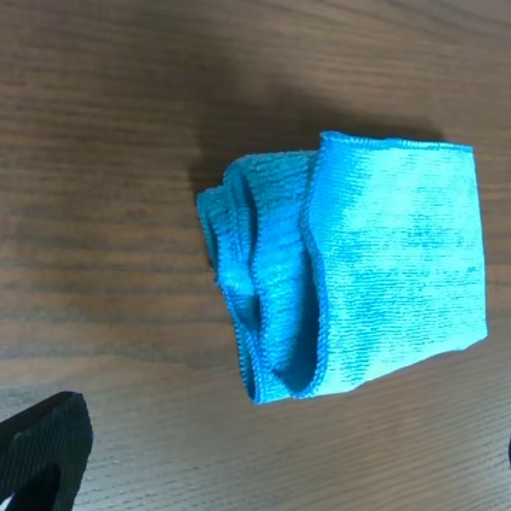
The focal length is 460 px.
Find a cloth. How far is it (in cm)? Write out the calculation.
Pixel: (342, 227)
Edge pixels: (322, 133), (385, 373)
Span in the image = √((385 − 322)² + (373 − 133)²) = 248 px
Real span ≈ 11.8 cm
Depth = focal length × real span / span in the image = 460 × 11.8 / 248 = 21.9 cm
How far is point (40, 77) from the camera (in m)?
0.208
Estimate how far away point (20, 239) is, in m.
0.199
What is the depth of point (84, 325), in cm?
20.7
